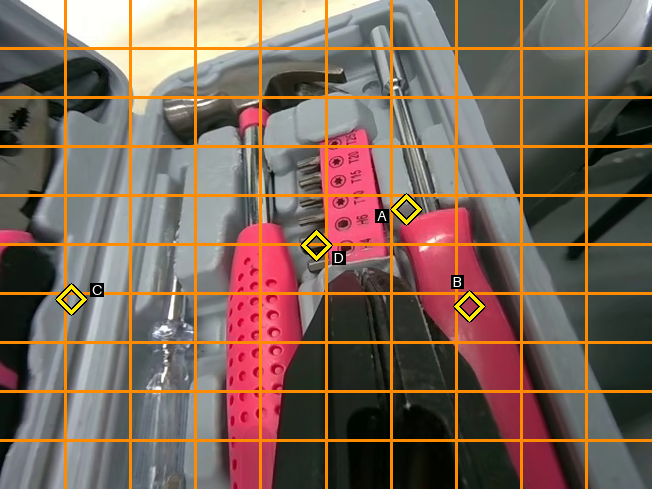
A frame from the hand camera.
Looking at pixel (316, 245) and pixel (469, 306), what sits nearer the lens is pixel (469, 306).
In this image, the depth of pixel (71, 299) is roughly 11.8 centimeters.
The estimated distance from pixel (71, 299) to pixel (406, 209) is 10.2 centimeters.
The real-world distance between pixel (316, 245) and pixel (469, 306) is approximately 4.6 centimeters.
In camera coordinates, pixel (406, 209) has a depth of 11.5 centimeters.
